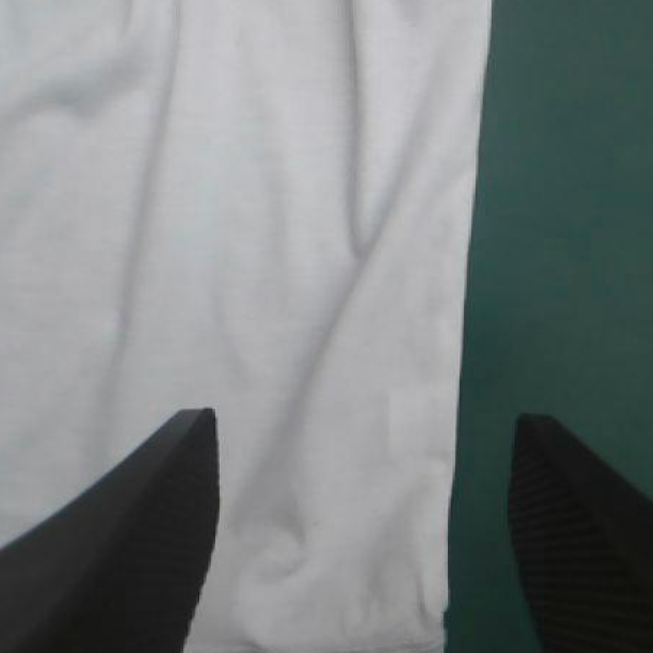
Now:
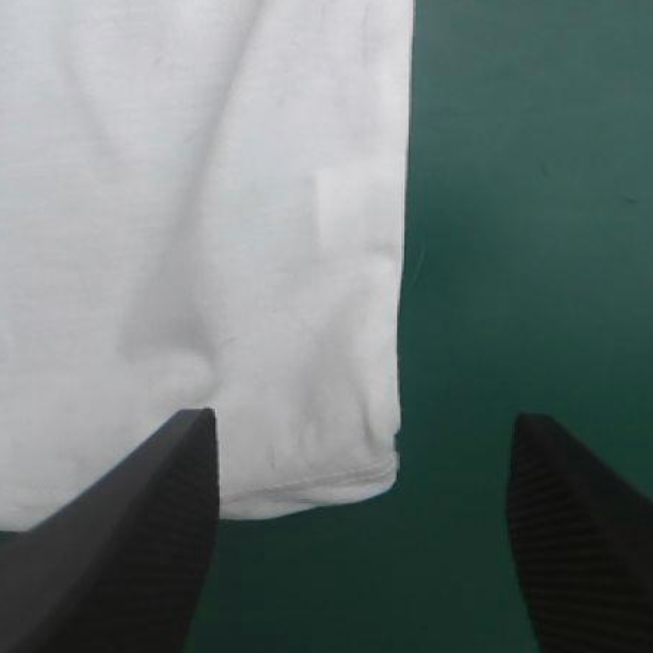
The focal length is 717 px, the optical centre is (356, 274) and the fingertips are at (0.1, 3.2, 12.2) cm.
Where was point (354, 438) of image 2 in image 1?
[409, 613]
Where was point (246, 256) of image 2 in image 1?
[334, 456]
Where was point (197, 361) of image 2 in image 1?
[289, 539]
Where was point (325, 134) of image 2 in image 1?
[397, 365]
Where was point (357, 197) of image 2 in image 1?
[419, 413]
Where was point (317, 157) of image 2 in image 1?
[391, 381]
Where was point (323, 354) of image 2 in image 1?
[388, 538]
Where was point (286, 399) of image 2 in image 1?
[356, 575]
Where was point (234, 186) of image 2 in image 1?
[329, 403]
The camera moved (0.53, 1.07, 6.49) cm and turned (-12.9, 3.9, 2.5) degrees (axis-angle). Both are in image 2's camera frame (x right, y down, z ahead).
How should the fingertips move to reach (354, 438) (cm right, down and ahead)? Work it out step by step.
Match in image 1: (409, 613)
Lens distortion: small, but the point shifts too little to triangulate reliably
Estimated depth ≈ 20.0 cm
Right of the camera = (x - centre x) · depth / focal length = (354 - 356) · 20.0 / 717 = -0.1 cm
Down from the camera = (y - centre y) · depth / focal length = (438 - 274) · 20.0 / 717 = 4.6 cm
From the fingertips = (right, down, depth) - fingertips = (-0.1, 4.6, 20.0) - (0.1, 3.2, 12.2) = (-0.2, 1.4, 7.8) cm
Would the fingertips close on that exact spot? no
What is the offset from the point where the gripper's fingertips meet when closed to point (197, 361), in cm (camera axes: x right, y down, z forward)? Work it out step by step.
Match in image 1: (289, 539)
Lens distortion: small
Corrected for the turn = (289, 539) rotated by (12.9, -3.9, -2.5) degrees = (252, 372)
Disparity in x = 252 - 197 = 55 px
Pixels from centre = 252 - 356 = -104 px
Depth = (focal length · move right - pixels from centre · move ahead) / disparity = (717 · 0.53 - (-104) · 6.49) / 55 = (380.01 - (-674.96)) / 55 = 1054.97 / 55 = 19.2 cm
Right of the camera = (x - centre x) · depth / focal length = (197 - 356) · 19.2 / 717 = -4.3 cm
Down from the camera = (y - centre y) · depth / focal length = (361 - 274) · 19.2 / 717 = 2.3 cm
From the fingertips = (right, down, depth) - fingertips = (-4.3, 2.3, 19.2) - (0.1, 3.2, 12.2) = (-4.4, -0.9, 7.0) cm
Would the fingertips close on that exact spot? no
